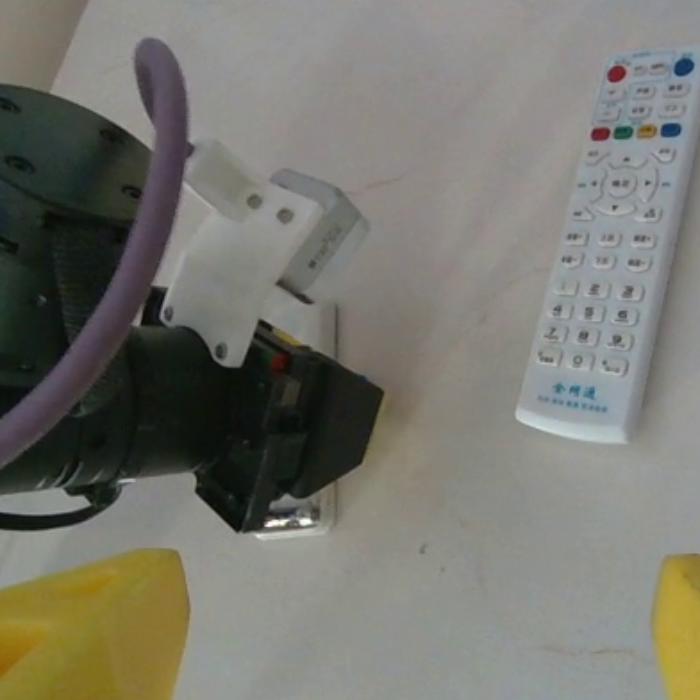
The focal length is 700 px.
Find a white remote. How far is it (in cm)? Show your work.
Position in the image: (583, 388)
Opposite edges: (566, 224), (672, 251)
Size in pixels = √((672 - 566)² + (251 - 224)²) = 109 px
Physical size ≈ 4.7 cm
Distance from the camera = focal length · physical size / size in pixels = 700 · 4.7 / 109 = 30.2 cm
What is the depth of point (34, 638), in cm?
6.9
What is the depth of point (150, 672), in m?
0.083
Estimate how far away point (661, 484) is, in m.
0.276
